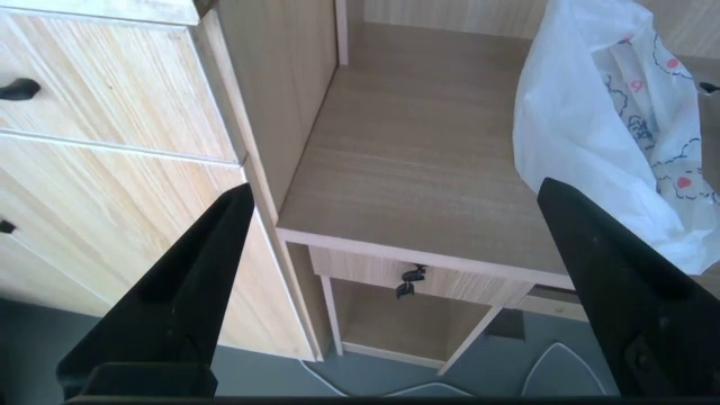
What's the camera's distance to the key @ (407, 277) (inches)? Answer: 18.2 in
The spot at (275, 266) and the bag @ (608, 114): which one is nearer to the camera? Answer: the bag @ (608, 114)
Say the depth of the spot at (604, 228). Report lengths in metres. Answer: 0.100 m
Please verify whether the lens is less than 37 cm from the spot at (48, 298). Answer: no
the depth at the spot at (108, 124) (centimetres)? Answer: 32.5 cm
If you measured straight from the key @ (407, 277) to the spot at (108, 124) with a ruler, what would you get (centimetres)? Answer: 35.2 cm
